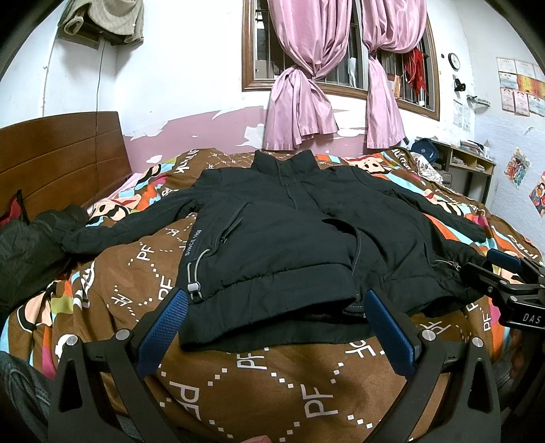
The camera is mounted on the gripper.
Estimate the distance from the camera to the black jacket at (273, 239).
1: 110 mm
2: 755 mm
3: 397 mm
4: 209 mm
4
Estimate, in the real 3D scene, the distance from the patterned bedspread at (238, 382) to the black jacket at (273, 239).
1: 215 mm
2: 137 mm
2
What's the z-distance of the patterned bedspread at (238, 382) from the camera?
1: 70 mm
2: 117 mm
2
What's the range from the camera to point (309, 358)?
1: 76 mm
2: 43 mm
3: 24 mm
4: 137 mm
4
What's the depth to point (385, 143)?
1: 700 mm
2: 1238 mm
2
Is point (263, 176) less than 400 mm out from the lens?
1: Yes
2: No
2
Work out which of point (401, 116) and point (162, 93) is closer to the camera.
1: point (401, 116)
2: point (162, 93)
2
